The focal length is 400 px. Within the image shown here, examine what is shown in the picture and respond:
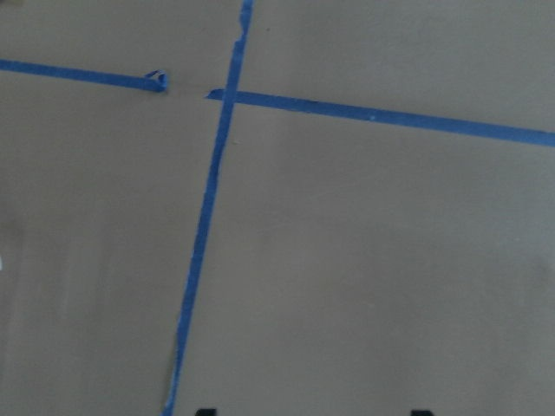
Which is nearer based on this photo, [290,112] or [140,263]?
[290,112]

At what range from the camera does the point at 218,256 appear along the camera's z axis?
0.308 m

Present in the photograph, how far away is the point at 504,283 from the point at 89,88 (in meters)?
0.352

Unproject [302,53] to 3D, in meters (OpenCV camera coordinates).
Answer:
(0.018, -0.115, 0.300)

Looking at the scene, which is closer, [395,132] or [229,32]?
[395,132]

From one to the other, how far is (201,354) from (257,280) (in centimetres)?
7.4

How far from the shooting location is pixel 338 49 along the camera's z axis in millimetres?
295

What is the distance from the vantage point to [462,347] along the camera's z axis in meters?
0.269

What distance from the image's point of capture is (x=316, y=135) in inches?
11.64

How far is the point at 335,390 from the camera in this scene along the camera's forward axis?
0.287 meters

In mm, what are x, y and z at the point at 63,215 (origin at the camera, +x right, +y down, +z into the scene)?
(-182, 7, 339)

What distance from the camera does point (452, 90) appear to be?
0.907 ft

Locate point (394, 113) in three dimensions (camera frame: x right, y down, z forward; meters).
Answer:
(0.082, -0.066, 0.285)

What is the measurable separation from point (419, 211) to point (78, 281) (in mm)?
276

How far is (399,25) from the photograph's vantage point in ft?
0.939

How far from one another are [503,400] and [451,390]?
3.2cm

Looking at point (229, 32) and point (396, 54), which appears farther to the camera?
point (229, 32)

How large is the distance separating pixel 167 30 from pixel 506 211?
11.36 inches

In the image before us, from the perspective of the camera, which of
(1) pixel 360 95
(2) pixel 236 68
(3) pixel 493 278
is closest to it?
(3) pixel 493 278

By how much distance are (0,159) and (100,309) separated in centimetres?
16.5

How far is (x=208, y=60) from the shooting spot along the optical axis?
31.7 cm

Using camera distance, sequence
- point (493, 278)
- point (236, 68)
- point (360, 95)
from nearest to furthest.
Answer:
point (493, 278) → point (360, 95) → point (236, 68)

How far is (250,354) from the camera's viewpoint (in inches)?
11.84
